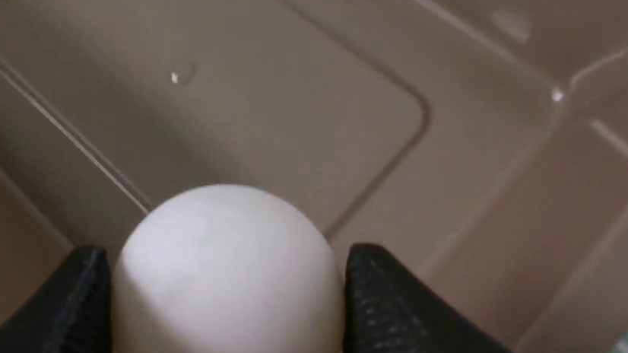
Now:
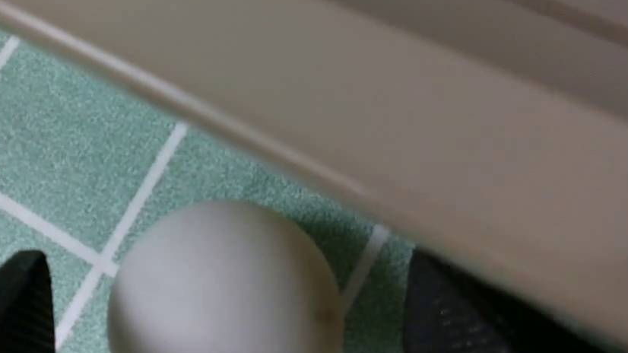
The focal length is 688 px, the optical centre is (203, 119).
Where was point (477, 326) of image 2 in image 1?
on the gripper
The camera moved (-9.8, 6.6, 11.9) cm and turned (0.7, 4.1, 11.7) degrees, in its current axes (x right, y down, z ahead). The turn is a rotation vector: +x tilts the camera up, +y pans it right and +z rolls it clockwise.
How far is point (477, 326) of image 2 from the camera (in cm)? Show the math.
In image 1: it moves with the camera, so can't triangulate
Depth ≈ 8.9 cm
